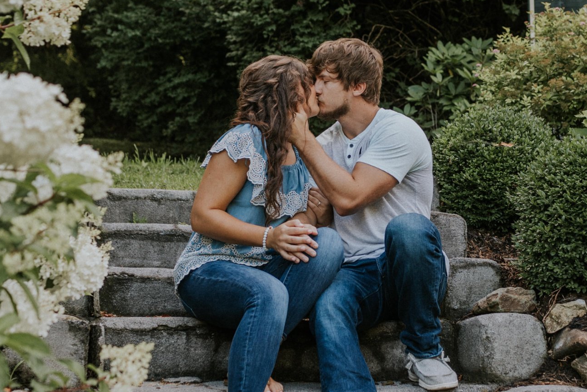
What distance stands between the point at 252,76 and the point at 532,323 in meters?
1.44

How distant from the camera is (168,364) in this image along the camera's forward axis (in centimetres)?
275

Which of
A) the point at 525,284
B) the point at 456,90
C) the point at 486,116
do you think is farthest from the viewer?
the point at 456,90

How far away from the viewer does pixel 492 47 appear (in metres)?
5.45

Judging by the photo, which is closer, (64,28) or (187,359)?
(64,28)

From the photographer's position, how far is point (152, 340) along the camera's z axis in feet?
8.96

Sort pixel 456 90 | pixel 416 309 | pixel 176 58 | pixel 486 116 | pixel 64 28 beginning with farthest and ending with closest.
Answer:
pixel 176 58 → pixel 456 90 → pixel 486 116 → pixel 416 309 → pixel 64 28

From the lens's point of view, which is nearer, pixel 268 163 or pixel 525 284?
pixel 268 163

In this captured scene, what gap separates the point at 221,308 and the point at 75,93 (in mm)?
9169

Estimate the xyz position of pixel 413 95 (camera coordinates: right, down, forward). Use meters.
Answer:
(0.84, -0.70, 4.98)

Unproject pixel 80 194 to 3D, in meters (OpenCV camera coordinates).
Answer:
(-0.41, 0.00, 1.45)

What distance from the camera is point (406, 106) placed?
16.7ft

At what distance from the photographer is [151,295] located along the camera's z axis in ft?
9.98

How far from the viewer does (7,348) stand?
248 centimetres

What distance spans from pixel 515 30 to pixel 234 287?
5.06m

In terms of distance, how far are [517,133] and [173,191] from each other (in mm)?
1802

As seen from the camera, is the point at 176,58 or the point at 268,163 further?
the point at 176,58

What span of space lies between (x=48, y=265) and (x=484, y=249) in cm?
232

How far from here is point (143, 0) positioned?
841 cm

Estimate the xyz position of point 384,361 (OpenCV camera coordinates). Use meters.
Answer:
(0.35, 0.64, 2.82)

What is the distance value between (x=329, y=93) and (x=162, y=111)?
5.39 meters

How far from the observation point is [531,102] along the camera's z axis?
13.0ft

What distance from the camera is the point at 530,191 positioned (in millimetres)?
3070
